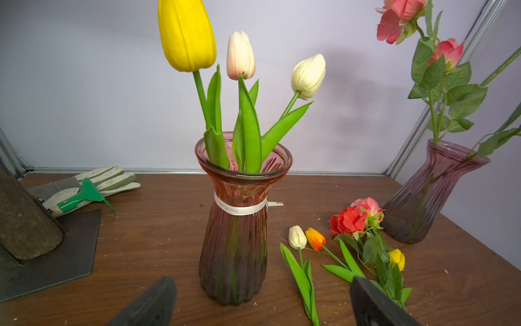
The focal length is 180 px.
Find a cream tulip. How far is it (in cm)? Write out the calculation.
Location: (308, 74)
Edge pixels: (300, 92), (317, 54)
Span in the image = √((317 − 300)² + (92 − 54)²) = 42 px
True span ≈ 4.3 cm
Distance = focal length × true span ÷ span in the image = 180 × 4.3 ÷ 42 = 18.4 cm
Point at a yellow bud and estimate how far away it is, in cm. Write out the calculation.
Location: (185, 25)
Edge pixels: (161, 38), (212, 29)
Span in the image = √((212 − 161)² + (38 − 29)²) = 52 px
True span ≈ 3.2 cm
Distance = focal length × true span ÷ span in the image = 180 × 3.2 ÷ 52 = 11.1 cm
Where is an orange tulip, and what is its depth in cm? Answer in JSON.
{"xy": [315, 238], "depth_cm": 37.4}
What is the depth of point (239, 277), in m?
0.233
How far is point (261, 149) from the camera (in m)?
0.199
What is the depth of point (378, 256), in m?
0.325
